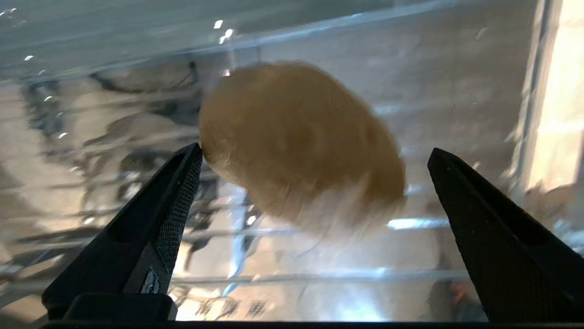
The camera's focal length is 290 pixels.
the surface at (56, 53) camera range	7.5 inches
range the surface at (310, 37) to the surface at (439, 141)	3.8 inches
camera depth of the surface at (112, 310)	2.2 inches
